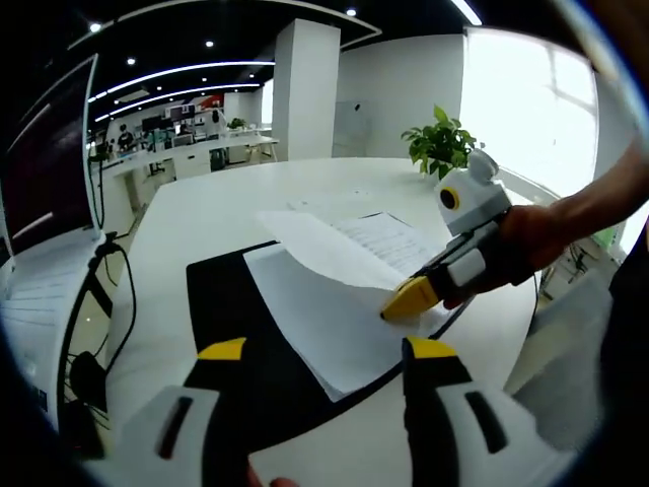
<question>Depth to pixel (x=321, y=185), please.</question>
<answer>around 73.5 cm</answer>
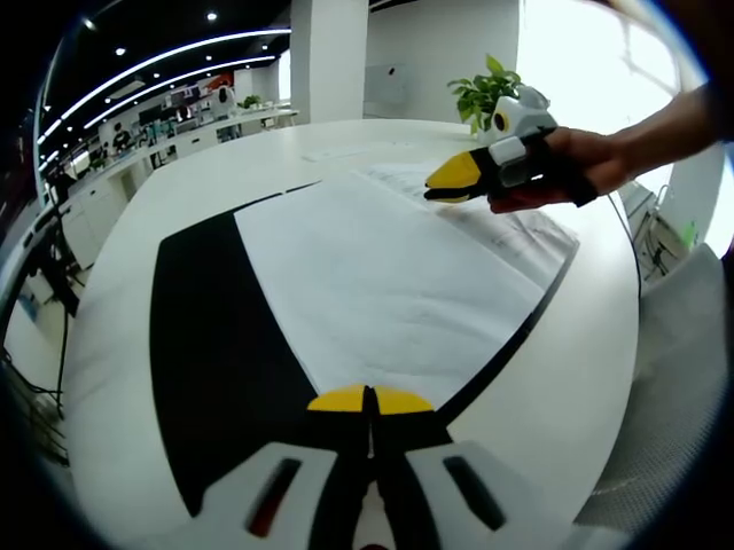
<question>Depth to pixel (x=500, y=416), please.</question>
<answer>around 10.7 cm</answer>
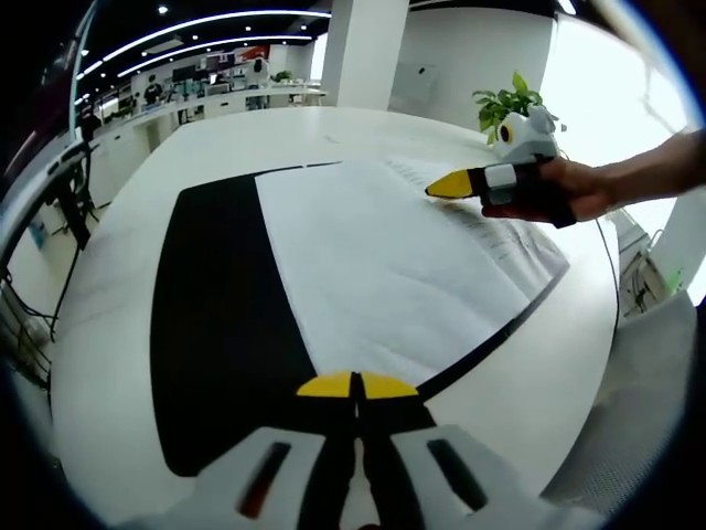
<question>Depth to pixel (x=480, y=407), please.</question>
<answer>around 11.1 cm</answer>
